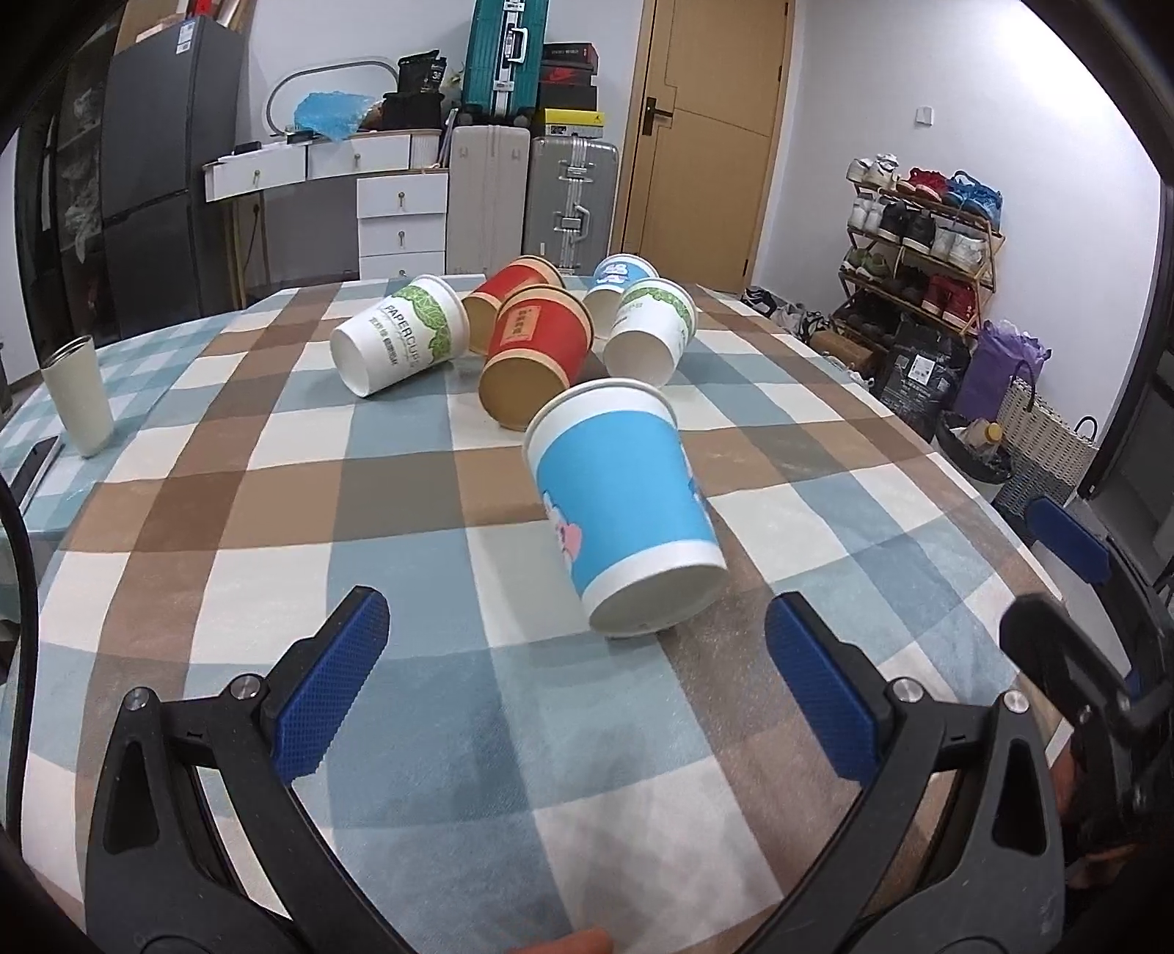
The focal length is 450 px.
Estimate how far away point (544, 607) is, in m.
0.176
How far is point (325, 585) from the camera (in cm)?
16.7
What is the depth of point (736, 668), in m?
0.158
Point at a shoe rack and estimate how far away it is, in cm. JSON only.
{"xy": [919, 260], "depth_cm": 131.2}
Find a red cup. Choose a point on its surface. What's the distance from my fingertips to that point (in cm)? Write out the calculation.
Where the fingertips would meet: pixel (575, 578), depth ≈ 13.1 cm
Red cup: pixel (544, 336), depth ≈ 25.8 cm
Ahead = object depth − fingertip depth = 25.8 − 13.1 = 12.7 cm
Right of the fingertips ≈ -1.9 cm
Down from the fingertips ≈ -10.8 cm
Distance = √(ahead² + right² + down²) = √(12.7² + (-1.9)² + (-10.8)²) = 16.8 cm
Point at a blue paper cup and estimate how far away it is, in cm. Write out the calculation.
Position in the image: (605, 455)
Edge pixels: (582, 384), (666, 627)
Apparent size = √((666 − 582)² + (627 − 384)²) = 257 px
Real size ≈ 10.1 cm
Depth = focal length × real size ÷ apparent size = 450 × 10.1 ÷ 257 = 17.7 cm
